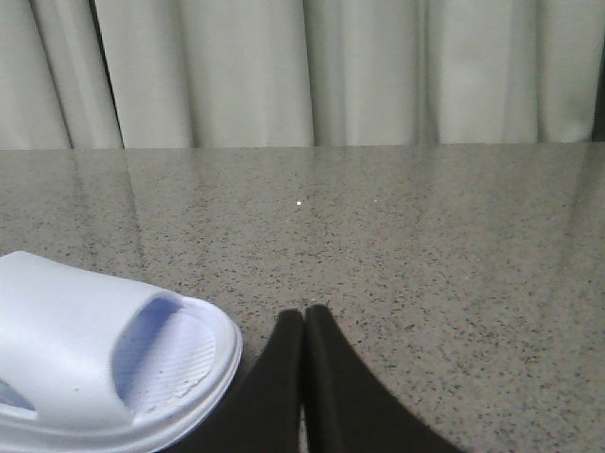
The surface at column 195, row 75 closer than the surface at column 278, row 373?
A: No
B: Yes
A
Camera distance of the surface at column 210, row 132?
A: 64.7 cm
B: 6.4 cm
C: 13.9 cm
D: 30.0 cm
A
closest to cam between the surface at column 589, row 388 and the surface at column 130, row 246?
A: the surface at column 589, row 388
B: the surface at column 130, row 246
A
